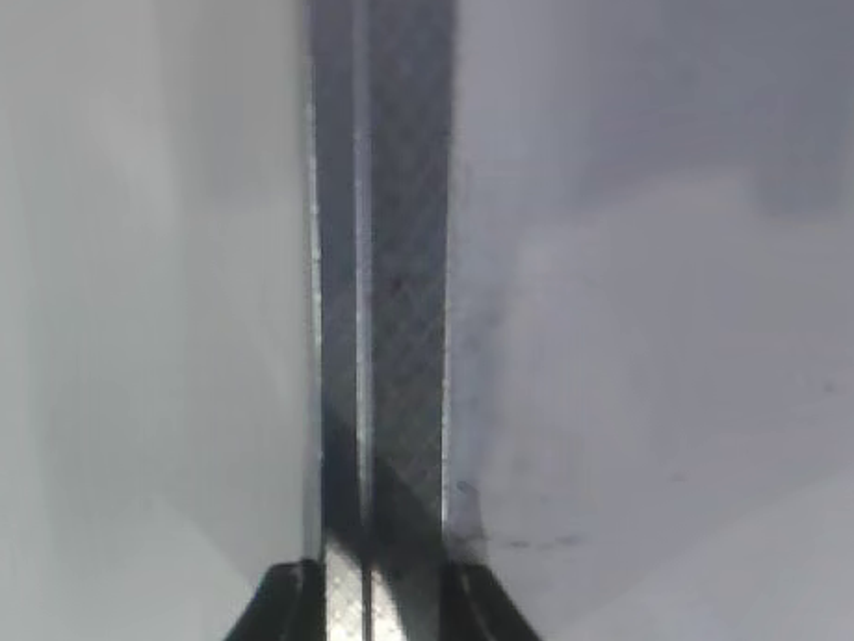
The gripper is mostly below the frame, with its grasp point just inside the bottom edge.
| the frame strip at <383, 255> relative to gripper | right 0.0 centimeters, up 5.0 centimeters, forward 0.2 centimeters |
